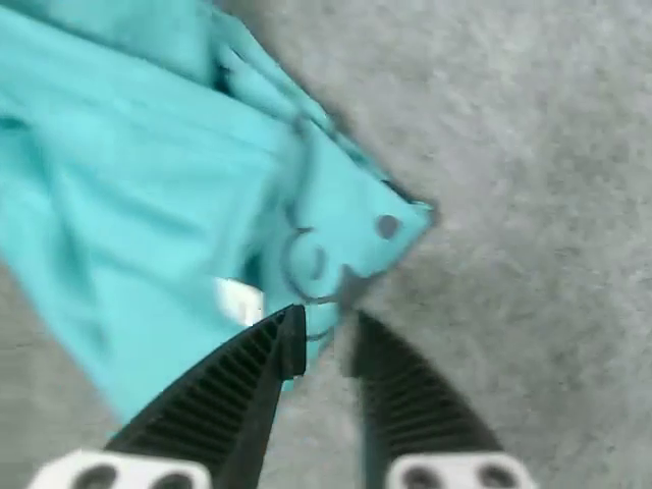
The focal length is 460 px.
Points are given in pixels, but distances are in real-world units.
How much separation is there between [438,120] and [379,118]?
2.5cm

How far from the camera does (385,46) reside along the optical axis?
189 millimetres

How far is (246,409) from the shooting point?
0.302ft

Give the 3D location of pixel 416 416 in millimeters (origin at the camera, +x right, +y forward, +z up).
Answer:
(15, 89, -33)

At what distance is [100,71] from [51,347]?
10.9 cm

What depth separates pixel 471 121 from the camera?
195mm

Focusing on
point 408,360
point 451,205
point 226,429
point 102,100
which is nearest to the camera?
point 226,429

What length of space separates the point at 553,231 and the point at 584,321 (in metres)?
0.044

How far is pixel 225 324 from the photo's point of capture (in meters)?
0.166

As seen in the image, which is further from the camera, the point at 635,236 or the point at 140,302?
the point at 635,236

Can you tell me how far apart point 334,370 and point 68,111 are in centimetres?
13.9

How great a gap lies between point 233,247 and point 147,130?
0.048 metres

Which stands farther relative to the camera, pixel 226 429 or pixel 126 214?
pixel 126 214

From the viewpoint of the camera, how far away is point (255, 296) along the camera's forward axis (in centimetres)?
16.3

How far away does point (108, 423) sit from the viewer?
0.188m

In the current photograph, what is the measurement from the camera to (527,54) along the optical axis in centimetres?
19.6

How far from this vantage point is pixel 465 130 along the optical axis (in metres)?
0.195

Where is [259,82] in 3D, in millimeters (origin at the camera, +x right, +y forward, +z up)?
(-28, 165, 58)

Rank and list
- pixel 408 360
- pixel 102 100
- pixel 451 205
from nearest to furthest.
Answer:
pixel 408 360 → pixel 102 100 → pixel 451 205

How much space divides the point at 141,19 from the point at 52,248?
0.086m

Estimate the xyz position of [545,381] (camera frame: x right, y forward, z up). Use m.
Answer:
(0.095, 0.209, -0.062)

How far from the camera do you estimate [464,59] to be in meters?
0.193

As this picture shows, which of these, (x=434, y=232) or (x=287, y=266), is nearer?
(x=287, y=266)
